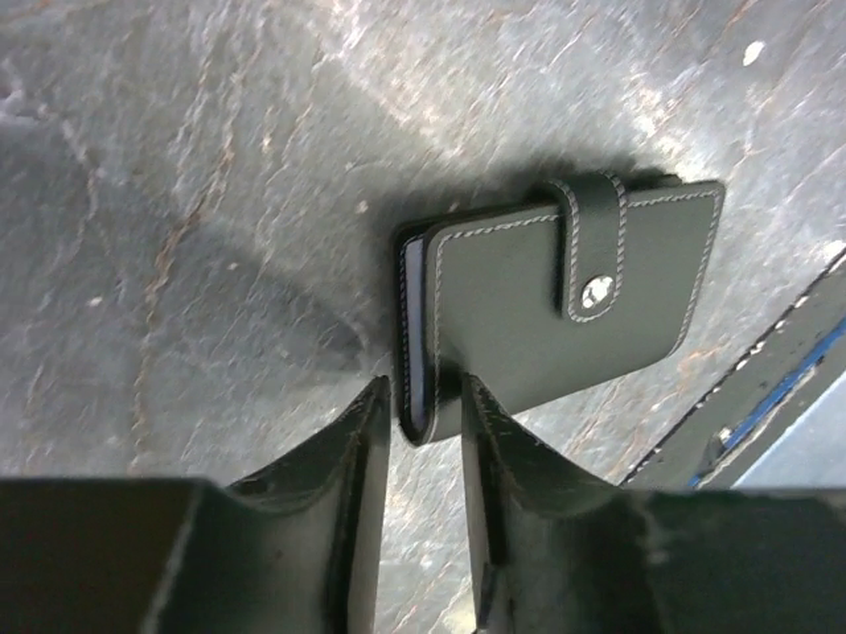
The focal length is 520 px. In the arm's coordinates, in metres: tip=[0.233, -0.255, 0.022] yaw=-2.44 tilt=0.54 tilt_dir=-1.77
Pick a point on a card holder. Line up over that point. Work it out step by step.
Card holder: pixel (550, 296)
Spot straight below the gripper: (423, 386)
Error right in the picture ≈ 0.038 m
Error up in the picture ≈ 0.023 m
Picture right, in the arm's axes = (cos(yaw), sin(yaw)) = (cos(-2.44), sin(-2.44)) = (-0.764, -0.645)
Picture up, in the arm's axes = (-sin(yaw), cos(yaw)) = (0.645, -0.764)
Move = error right * picture right + error up * picture up = 0.038 * (-0.764, -0.645) + 0.023 * (0.645, -0.764) = (-0.014, -0.042) m
Goal = tip + move = (0.233, -0.255) + (-0.014, -0.042) = (0.219, -0.297) m
Distance to move = sqrt((-0.014)^2 + (-0.042)^2) = 0.044 m
Lined up to begin with (within 0.02 m)? 0.044 >= 0.02, so no
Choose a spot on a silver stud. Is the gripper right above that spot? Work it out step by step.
Silver stud: pixel (598, 289)
Spot straight below the gripper: (423, 386)
Error right in the picture ≈ 0.051 m
Error up in the picture ≈ 0.023 m
Picture right, in the arm's axes = (cos(yaw), sin(yaw)) = (cos(-2.44), sin(-2.44)) = (-0.764, -0.645)
Picture up, in the arm's axes = (-sin(yaw), cos(yaw)) = (0.645, -0.764)
Move = error right * picture right + error up * picture up = 0.051 * (-0.764, -0.645) + 0.023 * (0.645, -0.764) = (-0.024, -0.050) m
Goal = tip + move = (0.233, -0.255) + (-0.024, -0.050) = (0.209, -0.305) m
Distance to move = sqrt((-0.024)^2 + (-0.050)^2) = 0.055 m
Lined up (within 0.02 m)? 0.055 >= 0.02, so no
